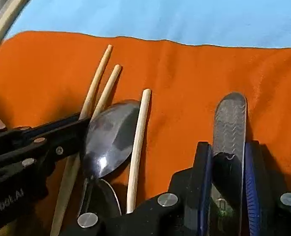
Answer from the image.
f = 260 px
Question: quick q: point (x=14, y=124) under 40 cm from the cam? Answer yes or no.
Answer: yes

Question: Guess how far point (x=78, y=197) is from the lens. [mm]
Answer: approximately 161 mm

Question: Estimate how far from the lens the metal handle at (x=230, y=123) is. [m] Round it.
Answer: approximately 0.12 m

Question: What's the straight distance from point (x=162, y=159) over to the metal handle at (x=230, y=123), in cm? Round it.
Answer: approximately 4 cm

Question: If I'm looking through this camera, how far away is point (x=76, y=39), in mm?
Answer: approximately 231 mm

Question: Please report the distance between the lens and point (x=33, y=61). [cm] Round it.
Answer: approximately 26 cm

